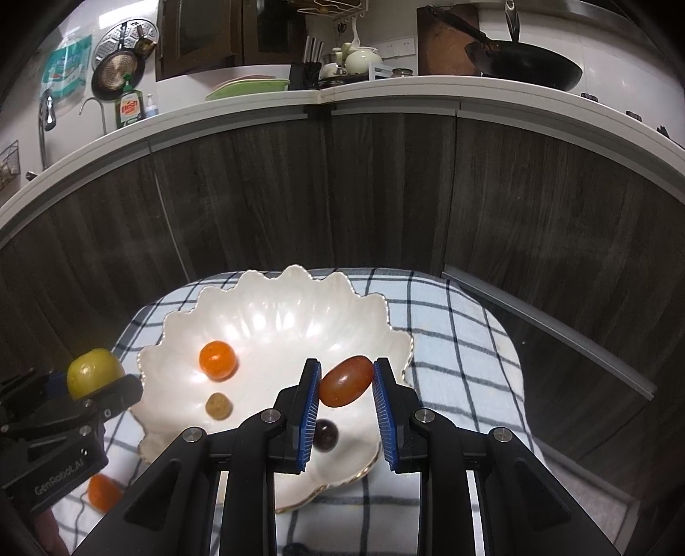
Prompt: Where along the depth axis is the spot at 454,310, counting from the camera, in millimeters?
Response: The spot at 454,310 is at a depth of 345 millimeters.

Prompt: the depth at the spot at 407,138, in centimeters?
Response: The estimated depth of the spot at 407,138 from the camera is 45.6 centimeters.

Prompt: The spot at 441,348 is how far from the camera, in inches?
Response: From the viewpoint of this photo, the spot at 441,348 is 11.8 inches away.

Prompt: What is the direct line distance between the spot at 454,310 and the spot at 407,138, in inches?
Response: Straight-line distance, the spot at 454,310 to the spot at 407,138: 14.0 inches.

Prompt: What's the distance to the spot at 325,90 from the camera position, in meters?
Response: Looking through the camera, the spot at 325,90 is about 0.511 meters away.

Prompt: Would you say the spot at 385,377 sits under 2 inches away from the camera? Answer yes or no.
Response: No.

